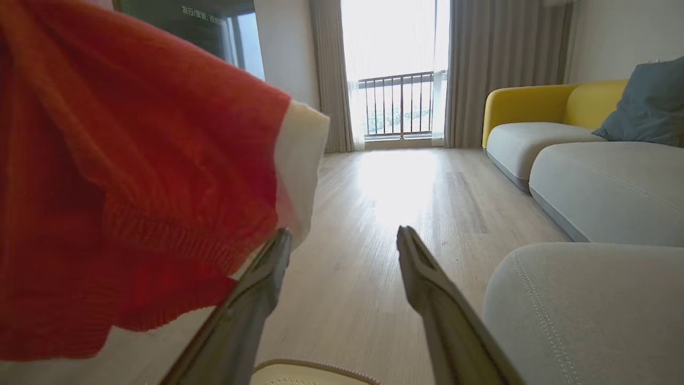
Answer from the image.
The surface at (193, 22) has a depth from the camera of 1.57 m.
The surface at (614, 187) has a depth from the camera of 0.78 m.
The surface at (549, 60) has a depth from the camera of 2.81 m.
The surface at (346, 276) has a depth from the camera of 1.00 m.
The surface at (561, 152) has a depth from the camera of 1.18 m.
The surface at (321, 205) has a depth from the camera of 1.74 m.
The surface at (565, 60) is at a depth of 2.77 m.
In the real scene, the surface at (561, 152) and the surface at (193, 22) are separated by 2.11 m, point to point.
